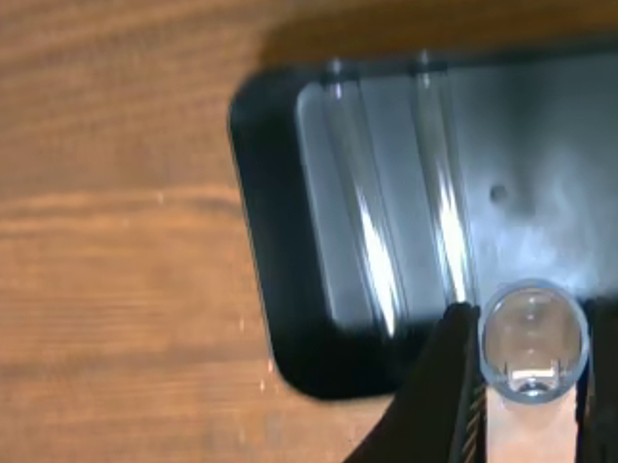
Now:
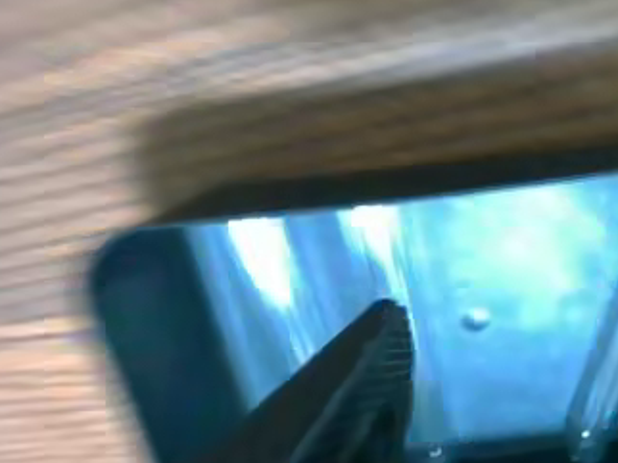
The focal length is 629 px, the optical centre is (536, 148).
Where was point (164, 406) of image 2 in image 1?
[268, 229]
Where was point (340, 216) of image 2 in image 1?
[404, 104]
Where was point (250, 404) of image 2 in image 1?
[320, 264]
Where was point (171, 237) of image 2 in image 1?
[281, 111]
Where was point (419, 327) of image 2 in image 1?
[457, 200]
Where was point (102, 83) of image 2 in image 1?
[244, 0]
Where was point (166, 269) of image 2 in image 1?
[277, 131]
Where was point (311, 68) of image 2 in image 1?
out of view
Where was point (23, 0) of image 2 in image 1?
out of view
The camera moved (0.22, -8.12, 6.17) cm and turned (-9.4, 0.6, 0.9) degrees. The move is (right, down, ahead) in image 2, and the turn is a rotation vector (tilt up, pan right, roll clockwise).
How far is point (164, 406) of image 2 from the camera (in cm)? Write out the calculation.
In image 1: (268, 229)
Lens distortion: small
Without the rotation = (268, 229) rotated by (9.4, -0.6, -0.9) degrees = (263, 130)
Parallax in y = 130 - 406 = -276 px
Pixels from centre = 130 - 148 = -18 px
Depth = (focal length · move down - pixels from centre · move ahead) / parallax = (629 · (-8.12) - (-18) · 6.17) / (-276) = (-5107.48 - (-111.06)) / (-276) = -4996.42 / (-276) = 18.1 cm
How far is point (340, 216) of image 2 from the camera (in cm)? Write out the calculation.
In image 1: (404, 104)
Lens distortion: small
Without the rotation = (404, 104) rotated by (9.4, -0.6, -0.9) degrees = (392, 0)
Parallax in y = 0 - 216 = -216 px
Pixels from centre = 0 - 148 = -148 px
Depth = (focal length · move down - pixels from centre · move ahead) / parallax = (629 · (-8.12) - (-148) · 6.17) / (-216) = (-5107.48 - (-913.16)) / (-216) = -4194.32 / (-216) = 19.4 cm
